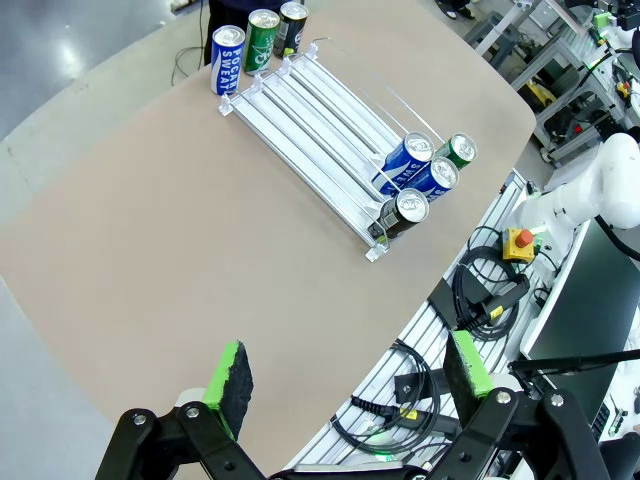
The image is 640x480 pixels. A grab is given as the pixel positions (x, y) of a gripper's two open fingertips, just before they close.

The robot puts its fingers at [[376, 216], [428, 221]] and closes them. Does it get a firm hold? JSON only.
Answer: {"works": true}

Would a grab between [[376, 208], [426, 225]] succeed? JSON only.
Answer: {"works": true}

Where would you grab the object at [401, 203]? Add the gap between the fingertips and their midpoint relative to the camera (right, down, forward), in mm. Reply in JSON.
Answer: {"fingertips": [[400, 185], [403, 239]], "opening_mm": 87, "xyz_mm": [123, -47, 527]}

